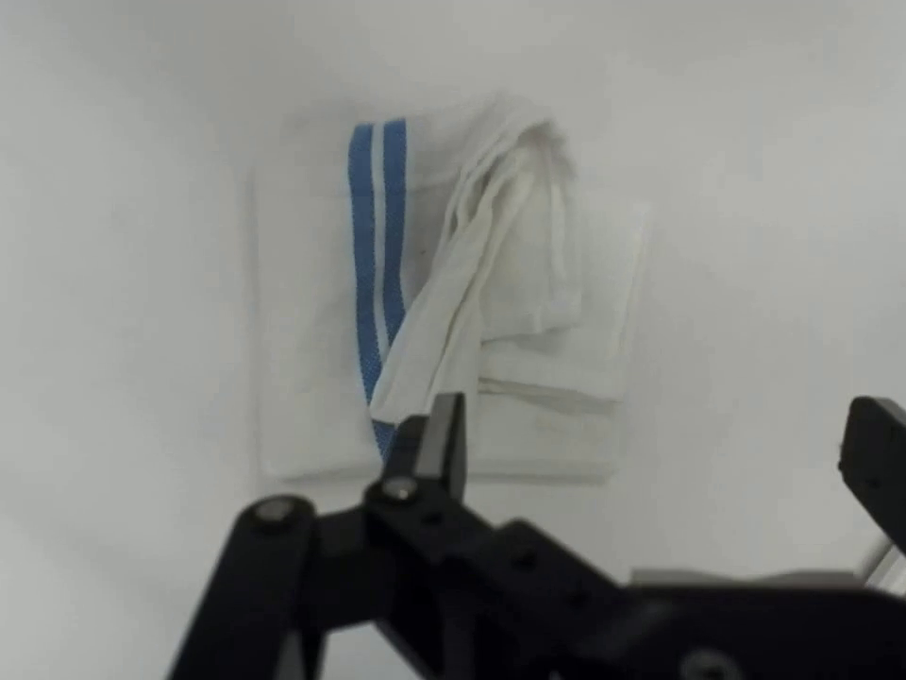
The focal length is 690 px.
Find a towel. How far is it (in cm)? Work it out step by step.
Position in the image: (447, 270)
Edge pixels: (257, 285), (635, 288)
Apparent span = sqrt((635 - 257)^2 + (288 - 285)^2) = 378 px
True span ≈ 18.7 cm
Depth = focal length * true span / apparent span = 690 * 18.7 / 378 = 34.1 cm
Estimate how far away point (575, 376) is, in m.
0.36
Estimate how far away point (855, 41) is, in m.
0.38
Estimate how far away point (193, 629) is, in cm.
8.5
